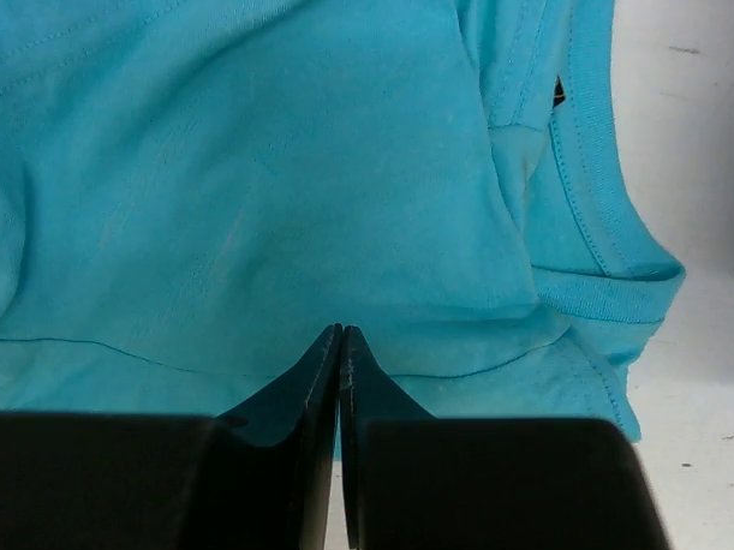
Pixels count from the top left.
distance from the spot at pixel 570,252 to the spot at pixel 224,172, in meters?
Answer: 0.120 m
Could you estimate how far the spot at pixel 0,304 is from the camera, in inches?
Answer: 5.8 in
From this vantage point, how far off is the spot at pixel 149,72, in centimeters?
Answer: 13.6 cm
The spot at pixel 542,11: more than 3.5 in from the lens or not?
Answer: yes
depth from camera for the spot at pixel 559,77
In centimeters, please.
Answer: 14.5 cm
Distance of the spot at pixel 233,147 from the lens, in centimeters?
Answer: 14.9 cm
